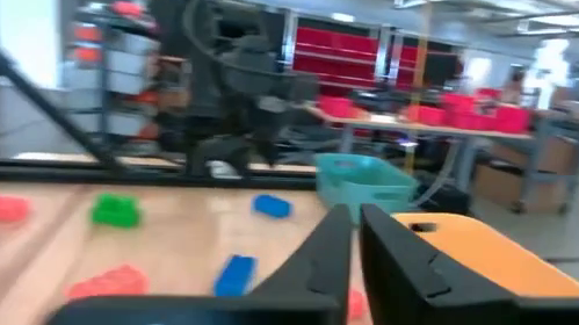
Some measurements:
Which way the green block at column 115, row 211 moves to reach the blue studded plastic brick at column 270, row 204, left or right in the image: right.
If the orange-red block at column 123, row 280 were picked up and set down at the blue studded plastic brick at column 270, row 204, it would have traveled across the image to the right.
the depth move for the orange-red block at column 123, row 280 to reach the blue studded plastic brick at column 270, row 204, relative to the camera, is farther
